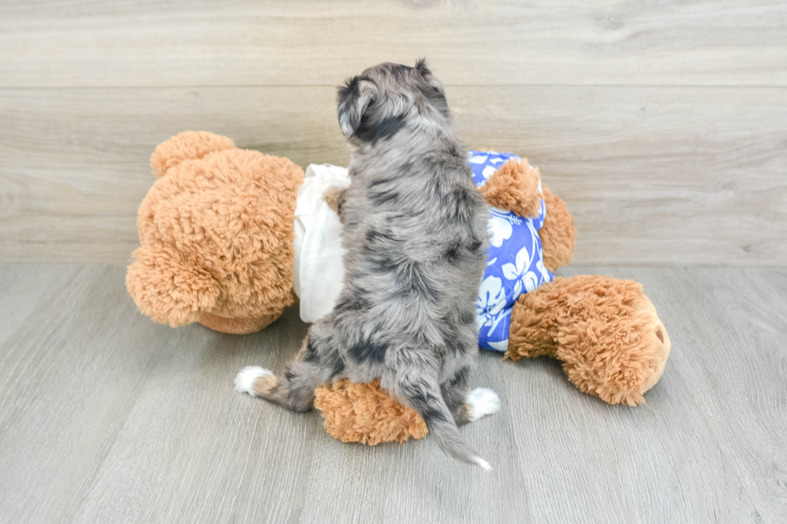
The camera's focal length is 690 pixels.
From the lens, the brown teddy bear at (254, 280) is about 52.8 centimeters away.
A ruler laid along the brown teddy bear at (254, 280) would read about 41.6 centimeters.
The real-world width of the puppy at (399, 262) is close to 9.4 centimeters.
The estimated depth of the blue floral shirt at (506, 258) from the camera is 53.8 centimeters.
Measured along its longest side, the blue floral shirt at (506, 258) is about 15.6 centimeters.
